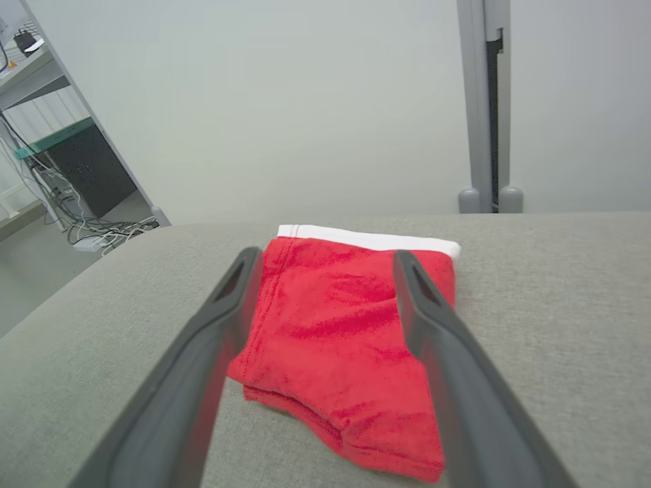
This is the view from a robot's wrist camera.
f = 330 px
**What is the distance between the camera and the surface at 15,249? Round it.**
About 69 inches.

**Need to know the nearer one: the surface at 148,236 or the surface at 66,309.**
The surface at 66,309 is closer.

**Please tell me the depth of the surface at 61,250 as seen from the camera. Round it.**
The camera is 76 inches from the surface at 61,250.

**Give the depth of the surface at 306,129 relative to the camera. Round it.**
27 inches.

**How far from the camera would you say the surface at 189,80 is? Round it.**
It's roughly 29 inches from the lens.

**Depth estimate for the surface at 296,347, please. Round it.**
8 inches or so.

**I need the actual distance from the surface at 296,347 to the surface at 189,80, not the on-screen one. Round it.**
roughly 30 inches

